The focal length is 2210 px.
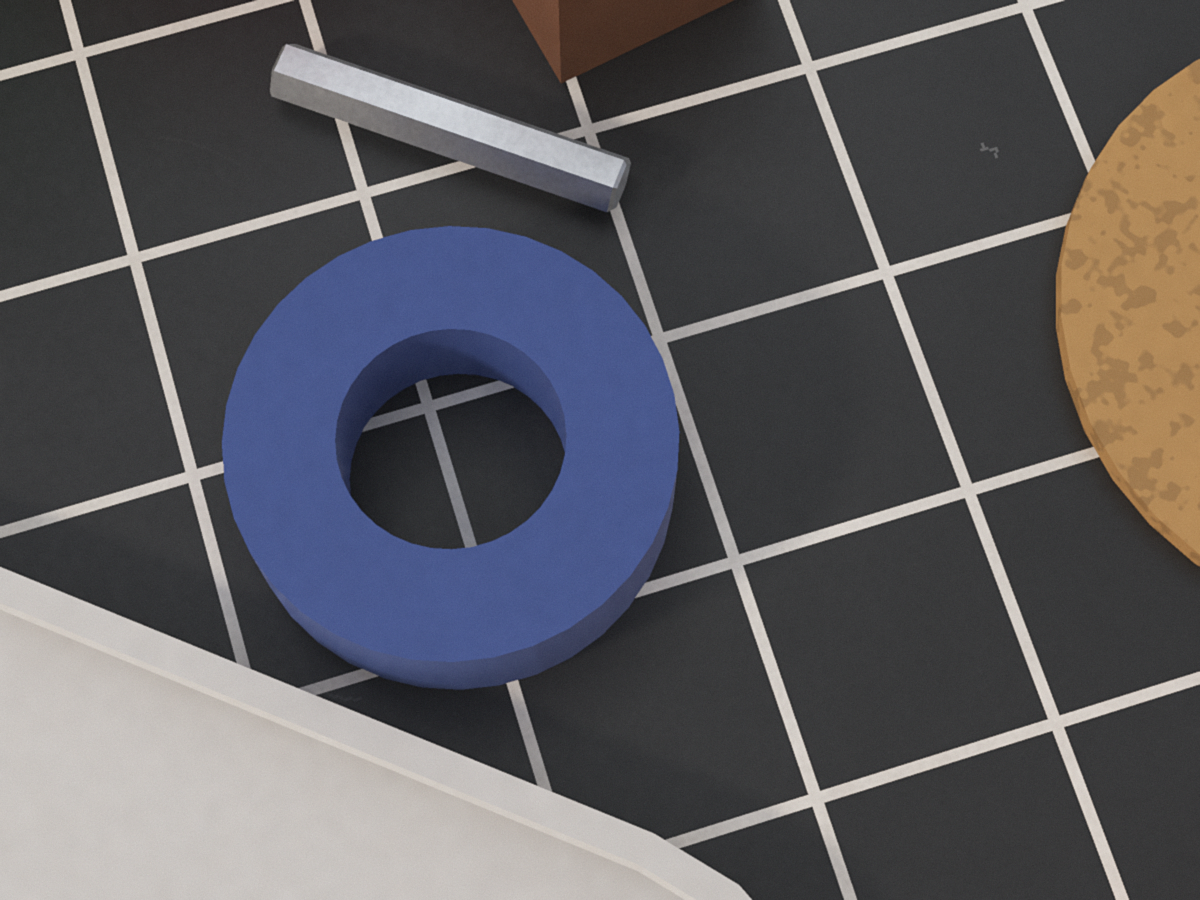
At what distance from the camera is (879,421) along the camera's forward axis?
326 mm

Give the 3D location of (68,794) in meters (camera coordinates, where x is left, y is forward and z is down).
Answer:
(0.074, 0.306, 0.048)

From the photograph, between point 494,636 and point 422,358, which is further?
point 422,358

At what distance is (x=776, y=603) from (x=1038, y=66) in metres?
0.096

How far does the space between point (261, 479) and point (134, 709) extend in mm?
38

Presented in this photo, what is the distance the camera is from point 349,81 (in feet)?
1.094

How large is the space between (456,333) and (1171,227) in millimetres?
109

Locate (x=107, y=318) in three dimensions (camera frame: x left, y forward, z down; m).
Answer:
(0.074, 0.331, -0.020)

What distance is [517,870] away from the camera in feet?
0.996

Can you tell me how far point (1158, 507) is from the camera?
0.318m

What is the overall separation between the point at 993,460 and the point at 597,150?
7.5cm

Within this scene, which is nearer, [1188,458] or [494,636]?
[494,636]

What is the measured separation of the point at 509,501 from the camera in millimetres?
322

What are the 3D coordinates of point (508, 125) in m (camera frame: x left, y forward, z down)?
(0.014, 0.331, -0.049)

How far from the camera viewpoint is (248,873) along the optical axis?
0.303 metres

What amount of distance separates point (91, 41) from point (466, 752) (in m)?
0.127

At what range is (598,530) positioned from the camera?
0.989 ft

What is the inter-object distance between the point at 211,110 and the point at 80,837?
113mm

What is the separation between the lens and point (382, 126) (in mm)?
334

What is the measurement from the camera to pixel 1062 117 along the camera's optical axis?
0.341m
